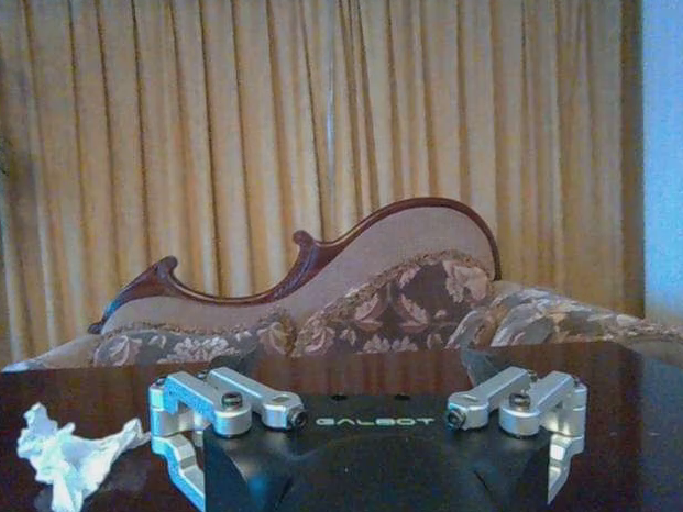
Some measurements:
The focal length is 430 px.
viewer distance to the spot at 276,110 - 2.22 metres
the spot at 580,74 distance from viewpoint - 2.27 metres
estimated depth of the spot at 15,80 - 2.19 metres
range delta the spot at 20,216 minus the spot at 636,418 - 1.85 metres
spatial distance the spot at 48,292 to the spot at 276,110 - 1.53 metres
the spot at 635,249 range from camera - 2.27 metres
depth at the spot at 48,292 - 2.23 metres
